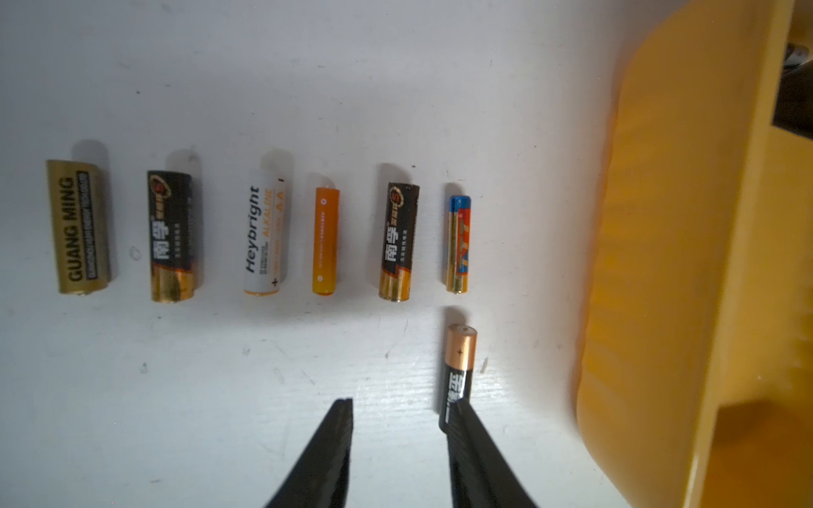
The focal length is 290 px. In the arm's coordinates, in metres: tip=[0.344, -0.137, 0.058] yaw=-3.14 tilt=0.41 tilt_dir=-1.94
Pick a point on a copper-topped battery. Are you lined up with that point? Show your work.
Copper-topped battery: at (460, 360)
Going straight down, the gripper lands at: (389, 350)
Gap right in the image ≈ 0.032 m
Gap up in the image ≈ -0.001 m
Image right, in the arm's axes = (cos(yaw), sin(yaw)) = (cos(-3.14), sin(-3.14)) = (-1.000, -0.002)
Image up, in the arm's axes = (-sin(yaw), cos(yaw)) = (0.002, -1.000)
Move = gap right * image right + gap up * image up = 0.032 * (-1.000, -0.002) + (-0.001) * (0.002, -1.000) = (-0.032, 0.001) m
Target = tip + move = (0.344, -0.137) + (-0.032, 0.001) = (0.312, -0.136) m
Length of the move = sqrt((-0.032)^2 + 0.001^2) = 0.032 m
Lined up (within 0.02 m)? 0.032 >= 0.02, so no
